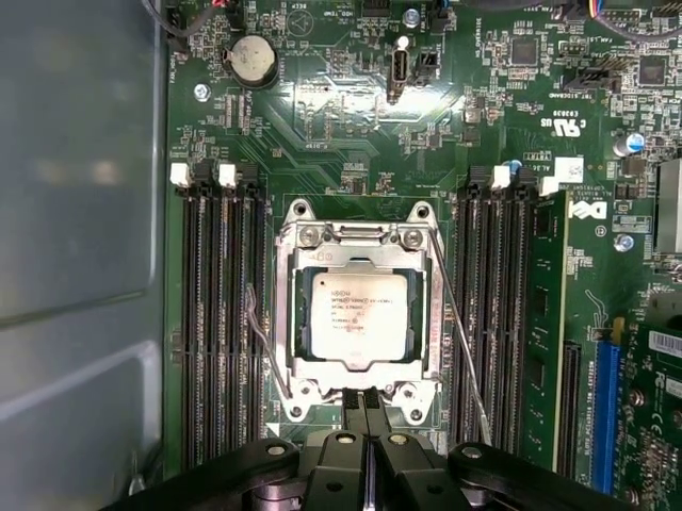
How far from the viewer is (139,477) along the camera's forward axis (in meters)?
0.186

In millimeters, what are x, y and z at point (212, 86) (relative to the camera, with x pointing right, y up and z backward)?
(-59, 83, -196)

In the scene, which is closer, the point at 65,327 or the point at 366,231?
the point at 65,327

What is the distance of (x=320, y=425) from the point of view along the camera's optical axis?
0.659 ft

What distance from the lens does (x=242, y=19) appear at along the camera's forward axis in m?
0.191

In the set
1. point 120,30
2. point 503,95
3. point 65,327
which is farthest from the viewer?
point 503,95

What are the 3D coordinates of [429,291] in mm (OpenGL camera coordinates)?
(42, -13, -195)

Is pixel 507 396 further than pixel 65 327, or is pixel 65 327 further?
pixel 507 396

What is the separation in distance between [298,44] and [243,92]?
0.112 feet

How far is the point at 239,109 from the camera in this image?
0.644ft

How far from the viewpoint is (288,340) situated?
19.8 centimetres

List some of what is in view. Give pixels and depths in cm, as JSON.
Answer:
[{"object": "cpu", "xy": [357, 311], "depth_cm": 19.1}, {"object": "socket", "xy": [294, 319], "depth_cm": 19.7}]

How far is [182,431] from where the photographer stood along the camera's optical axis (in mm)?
200

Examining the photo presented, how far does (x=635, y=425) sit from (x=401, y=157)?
15.4cm

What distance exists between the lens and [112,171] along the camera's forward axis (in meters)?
0.158

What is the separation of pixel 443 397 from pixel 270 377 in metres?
0.083

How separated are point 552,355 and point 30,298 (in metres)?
0.184

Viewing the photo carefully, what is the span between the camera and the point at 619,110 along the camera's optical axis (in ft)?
0.637
